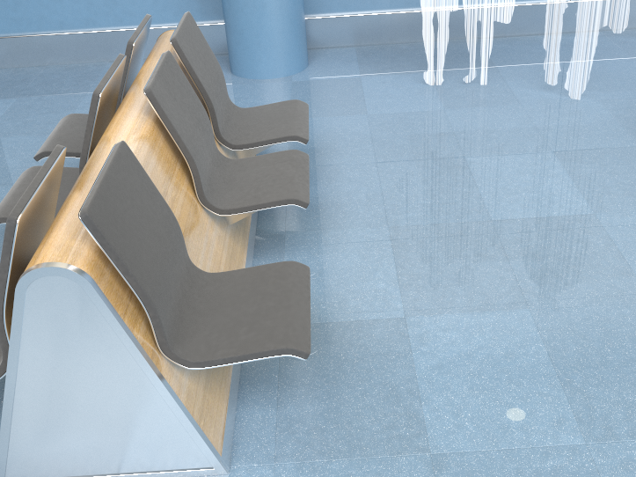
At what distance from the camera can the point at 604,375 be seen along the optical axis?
268 centimetres

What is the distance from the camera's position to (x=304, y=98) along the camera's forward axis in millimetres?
5322

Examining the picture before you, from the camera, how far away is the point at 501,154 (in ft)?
14.2

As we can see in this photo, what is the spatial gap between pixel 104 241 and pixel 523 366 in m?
1.53

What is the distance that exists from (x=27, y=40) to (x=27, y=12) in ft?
0.68

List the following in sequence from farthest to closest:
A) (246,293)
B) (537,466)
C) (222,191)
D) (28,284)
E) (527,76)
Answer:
(527,76)
(222,191)
(246,293)
(537,466)
(28,284)

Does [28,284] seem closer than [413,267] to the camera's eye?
Yes

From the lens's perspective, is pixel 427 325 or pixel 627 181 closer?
pixel 427 325

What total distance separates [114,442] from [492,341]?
1397mm

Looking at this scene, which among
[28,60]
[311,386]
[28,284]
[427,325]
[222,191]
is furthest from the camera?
[28,60]

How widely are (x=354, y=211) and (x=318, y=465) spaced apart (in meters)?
1.68

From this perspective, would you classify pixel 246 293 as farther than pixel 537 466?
Yes

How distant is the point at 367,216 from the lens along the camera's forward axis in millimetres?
3813

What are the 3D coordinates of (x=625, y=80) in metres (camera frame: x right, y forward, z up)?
(2.07, 5.23, 1.06)

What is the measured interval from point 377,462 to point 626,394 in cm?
89

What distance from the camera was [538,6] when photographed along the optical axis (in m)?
6.15

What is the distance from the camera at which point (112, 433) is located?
2326mm

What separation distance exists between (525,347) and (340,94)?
2.91 metres

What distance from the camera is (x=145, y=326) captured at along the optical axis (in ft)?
7.41

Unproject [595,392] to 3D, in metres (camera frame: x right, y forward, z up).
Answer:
(0.94, 2.61, -0.52)

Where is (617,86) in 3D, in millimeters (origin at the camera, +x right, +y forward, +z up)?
(1976, 5136, 1002)

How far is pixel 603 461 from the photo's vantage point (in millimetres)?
2343

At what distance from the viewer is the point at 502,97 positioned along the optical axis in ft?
16.7
